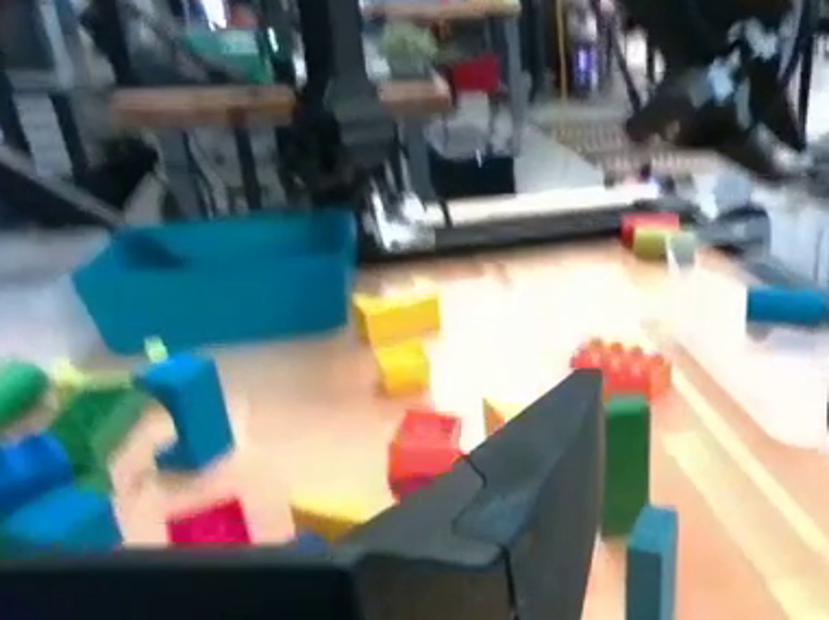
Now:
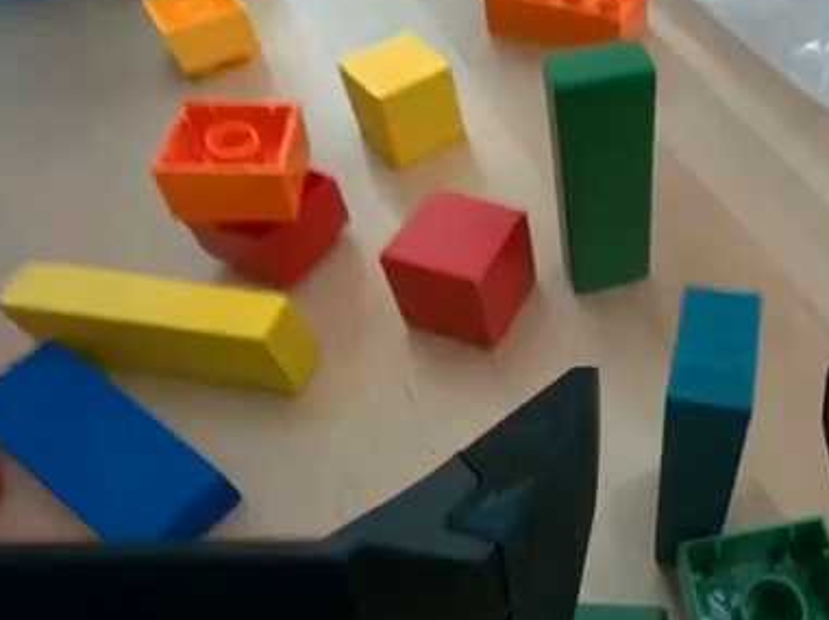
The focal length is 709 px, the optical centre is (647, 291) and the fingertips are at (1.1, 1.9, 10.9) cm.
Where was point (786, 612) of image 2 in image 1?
out of view
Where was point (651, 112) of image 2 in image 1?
[648, 428]
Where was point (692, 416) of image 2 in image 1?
[639, 558]
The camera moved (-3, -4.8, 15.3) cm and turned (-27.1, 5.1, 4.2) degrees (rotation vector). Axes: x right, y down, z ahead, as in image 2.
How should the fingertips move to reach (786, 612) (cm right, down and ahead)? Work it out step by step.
In image 1: out of view, so can't triangulate
Depth by eye ≈ 14.1 cm
Right of the camera = (x − centre x) × depth ÷ focal length = (786 − 647) × 14.1 ÷ 709 = 2.8 cm
Down from the camera = (y − centre y) × depth ÷ focal length = (612 − 291) × 14.1 ÷ 709 = 6.4 cm
Offset = (right, down, depth) − fingertips = (2.8, 6.4, 14.1) − (1.1, 1.9, 10.9) = (1.7, 4.5, 3.2) cm
Between the fingers? no
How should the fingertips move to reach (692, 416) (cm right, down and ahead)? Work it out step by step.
In image 1: (639, 558)
Lens distortion: small
Without the rotation = (639, 558) rotated by (27.1, -5.1, -4.2) degrees = (583, 213)
Shift in y = 213 − 416 = -203 px
Pixels from centre = 213 − 291 = -78 px
Depth = (focal length × move down − pixels from centre × move ahead) ÷ shift = (709 × (-4.8) − (-78) × 15.3) ÷ (-203) = (-3403.2 − (-1193.4)) ÷ (-203) = -2209.8 ÷ (-203) = 10.9 cm
Right of the camera = (x − centre x) × depth ÷ focal length = (692 − 647) × 10.9 ÷ 709 = 0.7 cm
Down from the camera = (y − centre y) × depth ÷ focal length = (416 − 291) × 10.9 ÷ 709 = 1.9 cm
Offset = (right, down, depth) − fingertips = (0.7, 1.9, 10.9) − (1.1, 1.9, 10.9) = (-0.4, 0.0, 0.0) cm
Between the fingers? yes
